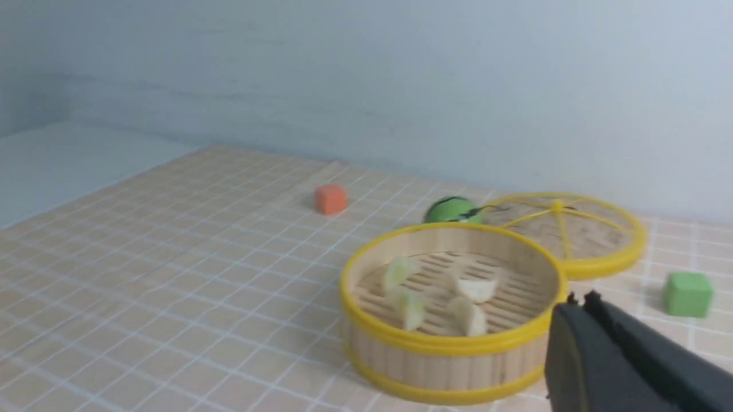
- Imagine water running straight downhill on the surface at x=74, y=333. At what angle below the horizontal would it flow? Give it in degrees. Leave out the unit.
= 0
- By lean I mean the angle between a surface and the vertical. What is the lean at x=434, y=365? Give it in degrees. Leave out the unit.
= 2
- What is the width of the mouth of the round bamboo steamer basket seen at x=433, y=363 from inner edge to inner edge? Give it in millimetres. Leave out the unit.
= 215
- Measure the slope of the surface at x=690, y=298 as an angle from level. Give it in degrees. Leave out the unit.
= 84
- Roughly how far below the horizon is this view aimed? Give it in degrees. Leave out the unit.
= 25
